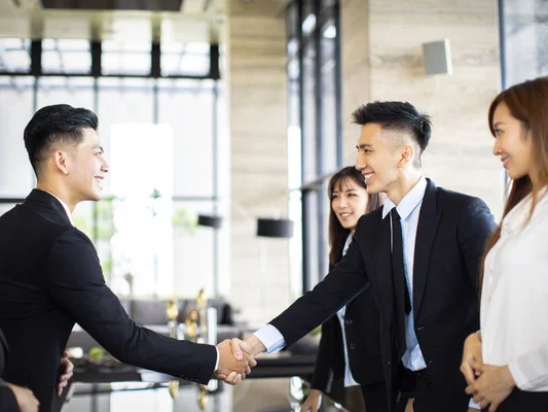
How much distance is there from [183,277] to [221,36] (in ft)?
16.6

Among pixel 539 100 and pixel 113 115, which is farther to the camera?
pixel 113 115

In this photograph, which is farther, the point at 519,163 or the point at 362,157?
the point at 362,157

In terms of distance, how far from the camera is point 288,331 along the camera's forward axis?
339 cm

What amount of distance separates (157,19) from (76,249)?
38.3 ft

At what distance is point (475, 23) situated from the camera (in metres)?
6.60

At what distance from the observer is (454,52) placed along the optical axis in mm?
6593

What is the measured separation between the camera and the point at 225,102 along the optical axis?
530 inches

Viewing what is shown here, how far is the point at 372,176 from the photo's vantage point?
10.4 ft

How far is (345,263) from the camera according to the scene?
3.38m

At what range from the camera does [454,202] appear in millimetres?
2862

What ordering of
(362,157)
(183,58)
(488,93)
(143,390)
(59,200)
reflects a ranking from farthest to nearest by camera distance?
1. (183,58)
2. (488,93)
3. (143,390)
4. (362,157)
5. (59,200)

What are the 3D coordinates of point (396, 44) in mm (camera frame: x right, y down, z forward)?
(1028, -1352, 6556)

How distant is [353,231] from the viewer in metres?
4.00

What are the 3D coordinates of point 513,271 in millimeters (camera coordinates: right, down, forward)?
(648, 177, 2112)

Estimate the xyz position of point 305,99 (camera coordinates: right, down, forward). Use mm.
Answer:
(468, -1562, 11440)

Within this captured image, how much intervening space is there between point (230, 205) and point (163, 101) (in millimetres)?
4903

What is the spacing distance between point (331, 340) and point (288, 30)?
30.1 feet

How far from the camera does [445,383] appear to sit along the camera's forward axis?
2704 millimetres

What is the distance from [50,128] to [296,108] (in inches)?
378

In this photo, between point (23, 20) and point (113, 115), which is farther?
point (113, 115)

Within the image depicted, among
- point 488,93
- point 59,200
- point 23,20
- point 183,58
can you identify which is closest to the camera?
point 59,200

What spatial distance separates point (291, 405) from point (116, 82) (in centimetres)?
1359
